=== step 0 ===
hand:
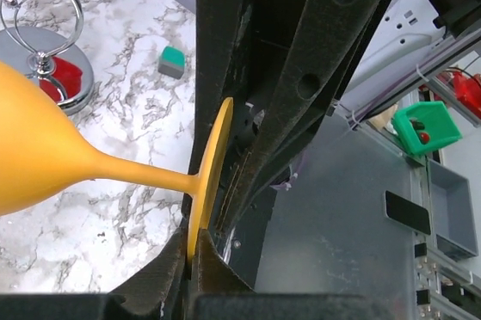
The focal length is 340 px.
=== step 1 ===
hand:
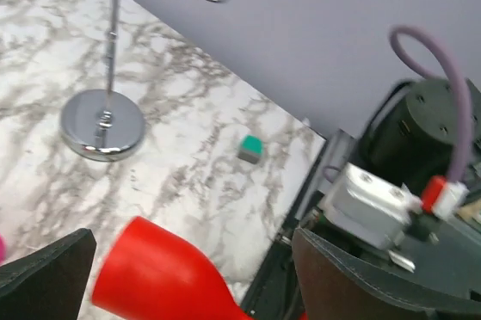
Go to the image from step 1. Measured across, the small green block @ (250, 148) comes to 48 mm.
